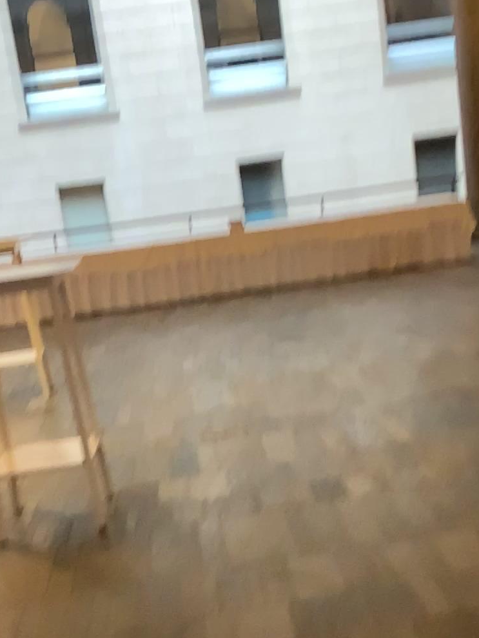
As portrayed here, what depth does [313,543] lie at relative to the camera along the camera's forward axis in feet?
13.3

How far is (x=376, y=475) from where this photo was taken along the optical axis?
15.7ft

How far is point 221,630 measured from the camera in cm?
340

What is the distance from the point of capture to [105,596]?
12.6ft

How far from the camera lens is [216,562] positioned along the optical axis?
13.2ft

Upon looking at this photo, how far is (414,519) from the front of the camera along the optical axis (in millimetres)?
4168
